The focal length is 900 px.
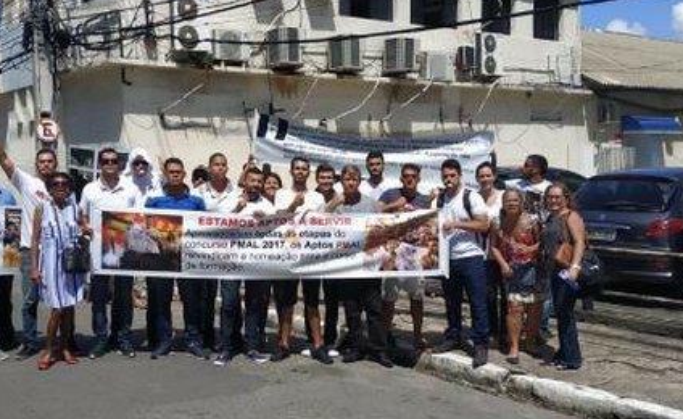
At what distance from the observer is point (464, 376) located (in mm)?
7475

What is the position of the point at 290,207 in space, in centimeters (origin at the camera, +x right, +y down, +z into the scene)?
(-46, -2, 808)

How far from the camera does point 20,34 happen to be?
23.6m

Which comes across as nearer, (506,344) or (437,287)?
(506,344)

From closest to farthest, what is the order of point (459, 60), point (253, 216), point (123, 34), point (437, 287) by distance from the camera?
point (253, 216), point (437, 287), point (123, 34), point (459, 60)

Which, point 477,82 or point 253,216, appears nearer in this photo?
point 253,216

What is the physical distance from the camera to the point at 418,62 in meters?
22.6

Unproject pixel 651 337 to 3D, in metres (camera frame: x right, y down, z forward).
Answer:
(2.95, 1.22, 8.70)

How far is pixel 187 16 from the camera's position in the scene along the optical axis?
732 inches

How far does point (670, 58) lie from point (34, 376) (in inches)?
1249

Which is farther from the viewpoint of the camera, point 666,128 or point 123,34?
point 666,128

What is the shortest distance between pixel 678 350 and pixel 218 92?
45.8 ft

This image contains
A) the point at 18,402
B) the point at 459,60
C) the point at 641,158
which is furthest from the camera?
the point at 641,158

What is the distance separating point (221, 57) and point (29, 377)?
42.6 ft

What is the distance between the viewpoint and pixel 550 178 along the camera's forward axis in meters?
15.3

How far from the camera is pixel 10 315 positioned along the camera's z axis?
821cm

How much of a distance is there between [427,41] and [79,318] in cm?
1577

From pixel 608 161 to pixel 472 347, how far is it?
2126 centimetres

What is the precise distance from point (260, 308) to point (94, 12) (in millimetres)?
13854

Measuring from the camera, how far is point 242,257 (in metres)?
7.90

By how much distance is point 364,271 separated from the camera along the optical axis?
7.92 meters

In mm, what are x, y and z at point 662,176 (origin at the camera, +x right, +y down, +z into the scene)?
(3823, -398, 10833)

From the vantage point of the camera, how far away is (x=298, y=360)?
800cm
